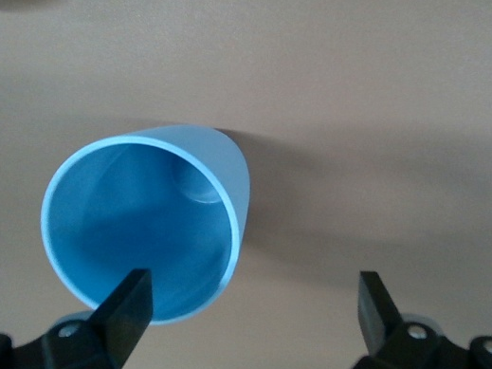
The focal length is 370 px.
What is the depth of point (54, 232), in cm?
14.6
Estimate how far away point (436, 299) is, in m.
0.256
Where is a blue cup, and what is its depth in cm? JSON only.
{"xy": [154, 198], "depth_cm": 22.7}
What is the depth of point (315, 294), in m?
0.260
